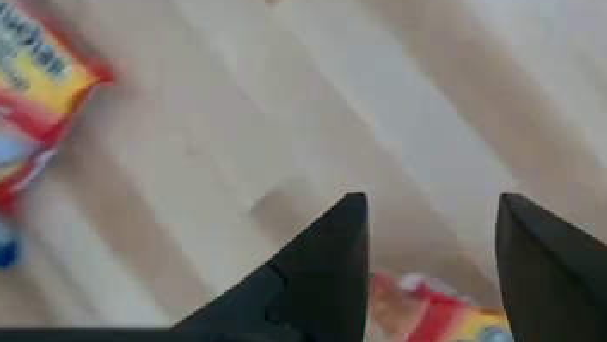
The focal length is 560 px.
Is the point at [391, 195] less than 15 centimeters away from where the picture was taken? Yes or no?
no
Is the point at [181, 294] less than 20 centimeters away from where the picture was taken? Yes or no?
no
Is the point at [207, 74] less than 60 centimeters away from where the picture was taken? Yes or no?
yes
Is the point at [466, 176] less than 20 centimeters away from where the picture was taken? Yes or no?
no
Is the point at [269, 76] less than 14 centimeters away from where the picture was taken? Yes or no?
no
